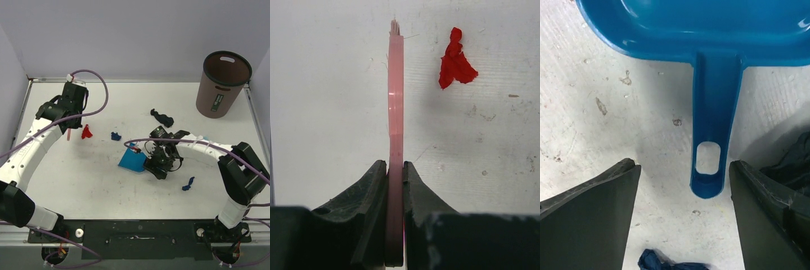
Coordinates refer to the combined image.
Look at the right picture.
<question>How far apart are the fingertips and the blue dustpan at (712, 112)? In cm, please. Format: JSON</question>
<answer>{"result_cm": 4.0}</answer>
